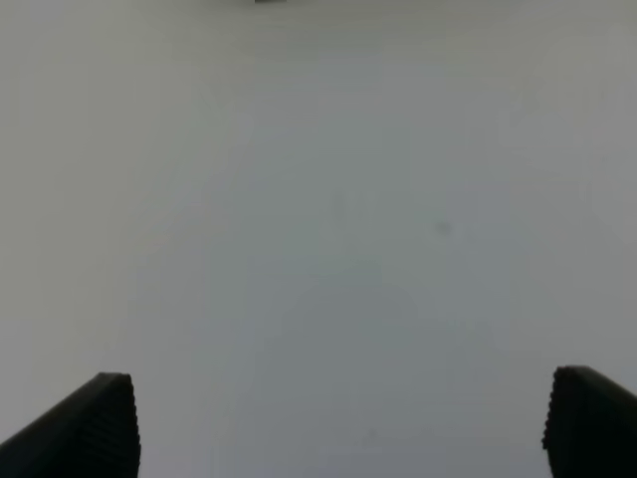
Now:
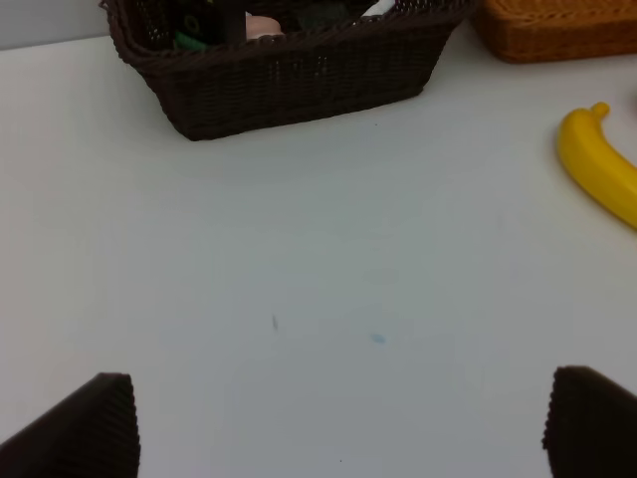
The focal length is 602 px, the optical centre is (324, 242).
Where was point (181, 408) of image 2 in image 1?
[247, 288]
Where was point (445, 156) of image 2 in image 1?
[524, 31]
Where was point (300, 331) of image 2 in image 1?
[363, 217]
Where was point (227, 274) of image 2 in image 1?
[288, 156]
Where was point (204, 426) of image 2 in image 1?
[270, 306]
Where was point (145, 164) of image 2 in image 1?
[200, 35]
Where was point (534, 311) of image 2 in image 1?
[612, 203]
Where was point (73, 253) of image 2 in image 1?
[132, 129]
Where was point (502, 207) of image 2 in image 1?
[584, 89]
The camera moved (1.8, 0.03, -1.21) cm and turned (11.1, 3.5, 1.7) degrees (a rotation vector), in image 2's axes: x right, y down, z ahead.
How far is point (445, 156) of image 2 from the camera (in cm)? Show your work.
In image 1: (524, 31)
Lens distortion: small
Corrected for the turn = (524, 31) rotated by (-11.1, -3.5, -1.7) degrees = (471, 153)
Shift in x = 471 - 445 = 26 px
Pixels from centre = 471 - 324 = 147 px
Depth = (focal length × move right - pixels from centre × move ahead) / shift = (602 × 1.8 - 147 × (-1.21)) / 26 = (1083.6 - (-177.87)) / 26 = 1261.47 / 26 = 48.5 cm
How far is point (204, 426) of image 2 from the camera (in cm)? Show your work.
In image 1: (270, 306)
Lens distortion: small
Corrected for the turn = (270, 306) rotated by (-11.1, -3.5, -1.7) degrees = (233, 431)
Shift in x = 233 - 204 = 29 px
Pixels from centre = 233 - 324 = -91 px
Depth = (focal length × move right - pixels from centre × move ahead) / shift = (602 × 1.8 - (-91) × (-1.21)) / 29 = (1083.6 - 110.11) / 29 = 973.49 / 29 = 33.6 cm
